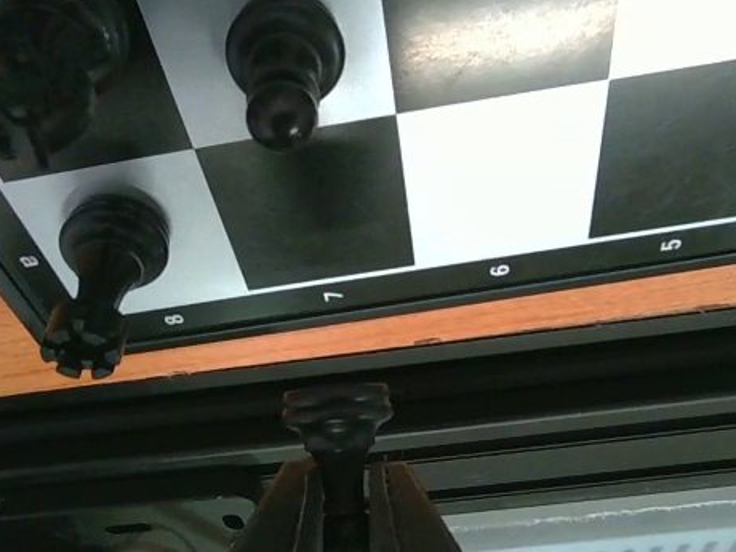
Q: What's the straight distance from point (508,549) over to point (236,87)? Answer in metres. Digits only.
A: 0.220
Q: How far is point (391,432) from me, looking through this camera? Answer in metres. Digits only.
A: 0.190
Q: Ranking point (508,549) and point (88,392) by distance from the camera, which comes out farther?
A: point (508,549)
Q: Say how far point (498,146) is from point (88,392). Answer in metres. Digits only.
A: 0.153
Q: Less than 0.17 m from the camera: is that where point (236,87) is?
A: yes
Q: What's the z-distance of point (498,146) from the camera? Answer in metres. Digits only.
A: 0.099
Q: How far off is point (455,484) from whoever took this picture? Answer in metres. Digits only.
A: 0.212
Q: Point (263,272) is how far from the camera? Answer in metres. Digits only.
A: 0.115
